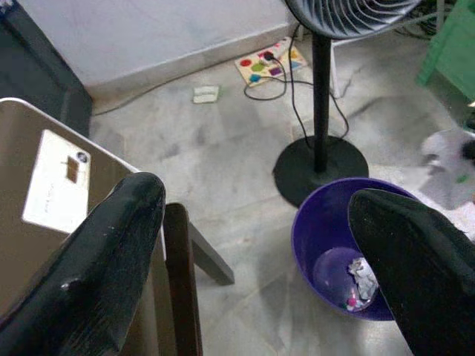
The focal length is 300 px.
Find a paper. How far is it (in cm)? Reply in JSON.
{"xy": [58, 190], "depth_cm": 26.2}
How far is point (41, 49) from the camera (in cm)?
110.0
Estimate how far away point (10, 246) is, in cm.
20.8
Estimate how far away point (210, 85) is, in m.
1.29
